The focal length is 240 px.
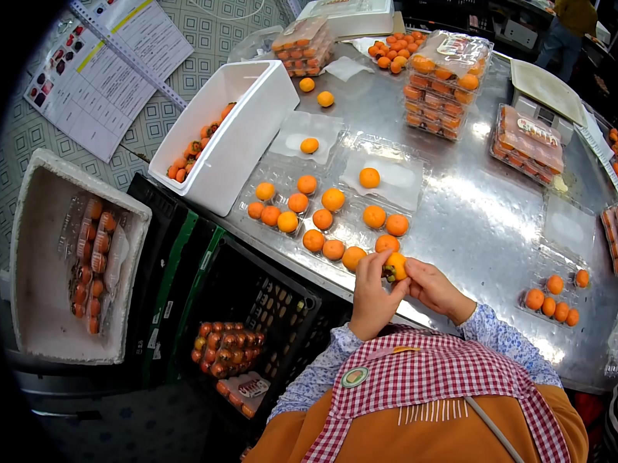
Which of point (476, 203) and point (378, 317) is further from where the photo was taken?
point (476, 203)

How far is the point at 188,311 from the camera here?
0.622 metres

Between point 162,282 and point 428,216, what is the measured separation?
2.249ft

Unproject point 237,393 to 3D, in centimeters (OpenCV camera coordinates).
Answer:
(-22.8, 46.4, 55.0)

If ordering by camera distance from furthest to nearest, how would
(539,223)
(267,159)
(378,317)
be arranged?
(267,159) > (539,223) > (378,317)

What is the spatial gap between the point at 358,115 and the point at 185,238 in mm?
602

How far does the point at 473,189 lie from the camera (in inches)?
19.25

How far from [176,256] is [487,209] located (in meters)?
0.796

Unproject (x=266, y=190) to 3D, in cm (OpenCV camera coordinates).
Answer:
(-11.3, -10.7, 61.9)

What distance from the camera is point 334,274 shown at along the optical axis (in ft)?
1.777

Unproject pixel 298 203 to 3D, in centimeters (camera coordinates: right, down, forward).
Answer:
(-2.7, -6.8, 58.1)

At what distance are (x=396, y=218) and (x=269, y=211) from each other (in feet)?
1.012

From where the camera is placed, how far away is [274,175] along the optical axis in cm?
67.2

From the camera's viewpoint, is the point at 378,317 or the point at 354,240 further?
the point at 354,240

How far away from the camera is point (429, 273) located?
34.9cm

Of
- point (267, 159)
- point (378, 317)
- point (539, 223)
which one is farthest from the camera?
point (267, 159)

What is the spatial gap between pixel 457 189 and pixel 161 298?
823 millimetres

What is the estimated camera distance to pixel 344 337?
0.347m

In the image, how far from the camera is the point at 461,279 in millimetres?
446

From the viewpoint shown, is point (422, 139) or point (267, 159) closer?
point (422, 139)

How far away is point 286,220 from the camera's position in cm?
57.5

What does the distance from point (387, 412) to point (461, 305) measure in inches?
8.90

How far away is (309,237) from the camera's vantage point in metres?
0.540
